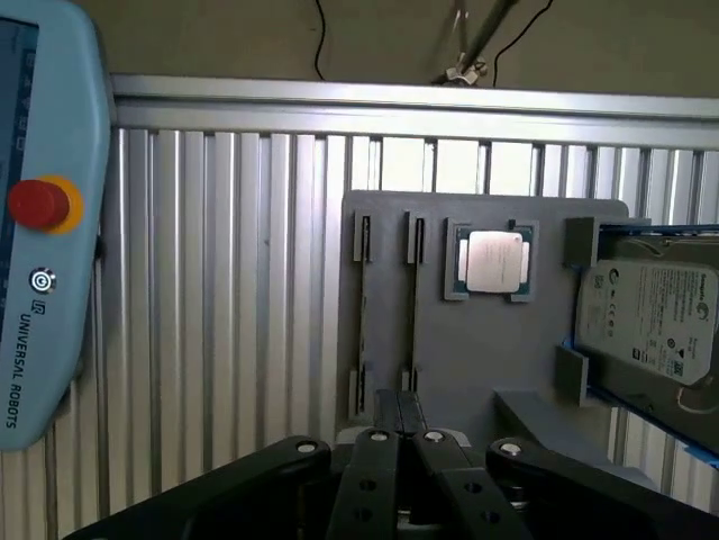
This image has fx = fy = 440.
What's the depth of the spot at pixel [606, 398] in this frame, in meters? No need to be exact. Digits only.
0.28

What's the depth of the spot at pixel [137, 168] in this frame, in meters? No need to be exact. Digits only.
0.32

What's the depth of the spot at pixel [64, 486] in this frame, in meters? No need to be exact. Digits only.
0.34

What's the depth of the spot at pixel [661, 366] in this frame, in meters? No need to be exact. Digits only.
0.23

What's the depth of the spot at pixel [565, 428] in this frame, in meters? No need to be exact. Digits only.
0.26

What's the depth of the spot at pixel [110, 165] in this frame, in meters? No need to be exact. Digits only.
0.32

